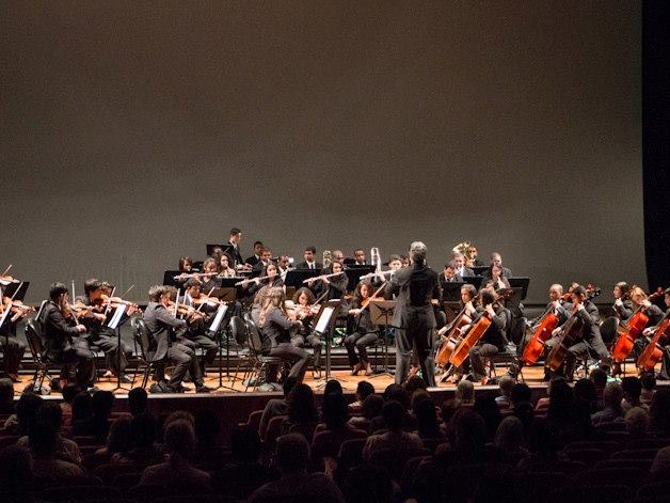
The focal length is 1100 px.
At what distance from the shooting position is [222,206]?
1798 cm

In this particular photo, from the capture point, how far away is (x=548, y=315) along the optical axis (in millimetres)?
11908

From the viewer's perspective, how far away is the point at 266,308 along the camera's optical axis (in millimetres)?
11605

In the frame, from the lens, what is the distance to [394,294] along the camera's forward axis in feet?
36.0

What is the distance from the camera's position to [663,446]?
19.4 feet

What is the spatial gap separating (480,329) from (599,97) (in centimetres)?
783

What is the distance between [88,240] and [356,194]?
14.4ft

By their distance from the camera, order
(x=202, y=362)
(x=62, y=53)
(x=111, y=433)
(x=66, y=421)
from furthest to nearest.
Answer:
(x=62, y=53)
(x=202, y=362)
(x=66, y=421)
(x=111, y=433)

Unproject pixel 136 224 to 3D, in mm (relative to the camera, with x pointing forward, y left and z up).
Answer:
(17805, 3192, 426)

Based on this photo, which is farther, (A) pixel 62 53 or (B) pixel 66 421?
(A) pixel 62 53

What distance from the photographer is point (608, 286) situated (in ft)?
59.7

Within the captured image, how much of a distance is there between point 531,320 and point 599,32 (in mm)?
5685

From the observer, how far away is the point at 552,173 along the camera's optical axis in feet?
59.8

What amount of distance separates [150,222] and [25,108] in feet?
8.64

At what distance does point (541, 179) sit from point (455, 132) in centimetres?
164

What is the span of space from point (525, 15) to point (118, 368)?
949cm

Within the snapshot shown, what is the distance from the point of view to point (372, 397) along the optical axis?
23.3 ft

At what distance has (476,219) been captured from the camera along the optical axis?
18.2m

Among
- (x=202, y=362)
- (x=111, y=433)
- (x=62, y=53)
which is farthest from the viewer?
(x=62, y=53)

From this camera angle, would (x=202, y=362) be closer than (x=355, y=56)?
Yes

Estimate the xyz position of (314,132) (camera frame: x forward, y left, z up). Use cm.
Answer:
(1807, 34, 193)

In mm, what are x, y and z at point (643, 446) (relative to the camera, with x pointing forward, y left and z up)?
(5901, -1670, -1055)

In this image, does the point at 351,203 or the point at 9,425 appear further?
the point at 351,203
